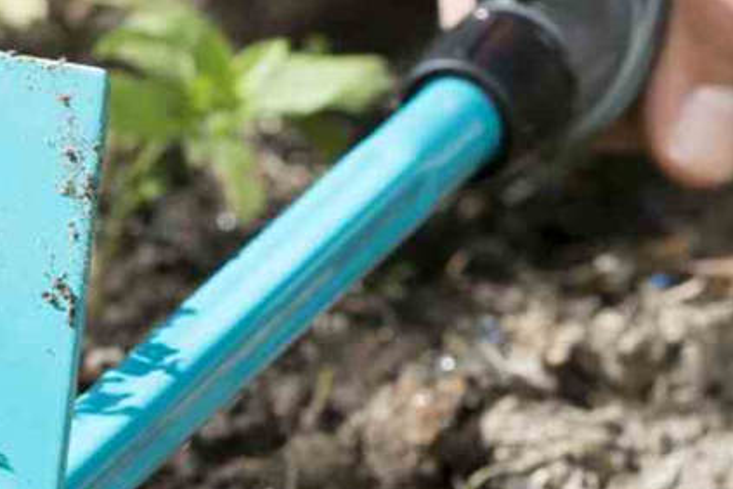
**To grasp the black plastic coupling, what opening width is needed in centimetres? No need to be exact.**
3

